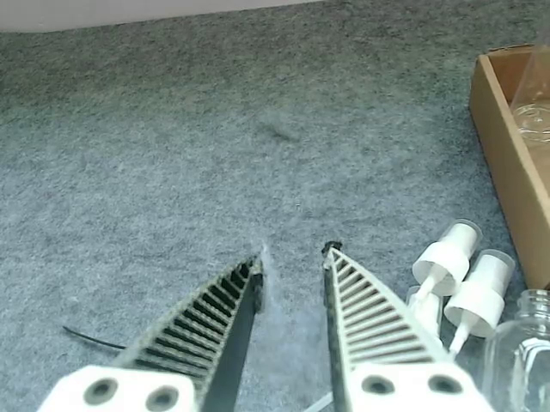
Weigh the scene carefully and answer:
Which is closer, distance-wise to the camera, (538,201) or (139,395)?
(139,395)

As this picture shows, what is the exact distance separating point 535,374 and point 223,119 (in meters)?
0.262

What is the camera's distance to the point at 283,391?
0.636ft

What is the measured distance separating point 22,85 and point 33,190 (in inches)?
6.40

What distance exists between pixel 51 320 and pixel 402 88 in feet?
0.964

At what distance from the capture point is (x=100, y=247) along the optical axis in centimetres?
26.6

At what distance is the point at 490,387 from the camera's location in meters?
0.179

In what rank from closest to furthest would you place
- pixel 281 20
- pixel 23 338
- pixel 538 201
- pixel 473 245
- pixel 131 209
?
pixel 538 201
pixel 473 245
pixel 23 338
pixel 131 209
pixel 281 20

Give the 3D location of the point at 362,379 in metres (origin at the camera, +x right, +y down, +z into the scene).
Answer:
(0.017, 0.034, 0.075)

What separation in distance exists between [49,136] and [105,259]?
15.8 cm

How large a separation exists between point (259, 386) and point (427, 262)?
0.106 metres

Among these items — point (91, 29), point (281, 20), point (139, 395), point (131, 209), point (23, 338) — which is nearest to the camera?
point (139, 395)

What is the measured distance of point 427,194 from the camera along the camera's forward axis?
244 mm

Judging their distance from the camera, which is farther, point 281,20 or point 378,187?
point 281,20

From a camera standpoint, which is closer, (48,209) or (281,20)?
(48,209)

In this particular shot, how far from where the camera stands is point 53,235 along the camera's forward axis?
280 mm

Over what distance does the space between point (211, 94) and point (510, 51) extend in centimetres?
22.5

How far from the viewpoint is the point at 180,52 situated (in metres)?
0.385

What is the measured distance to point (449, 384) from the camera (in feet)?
0.248

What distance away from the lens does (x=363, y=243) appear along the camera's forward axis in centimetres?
23.3

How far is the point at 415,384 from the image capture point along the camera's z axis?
74 mm

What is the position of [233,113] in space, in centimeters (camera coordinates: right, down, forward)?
(-3.4, -7.6, 32.0)

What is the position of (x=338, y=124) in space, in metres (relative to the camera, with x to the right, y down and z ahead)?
(0.048, -0.062, 0.292)
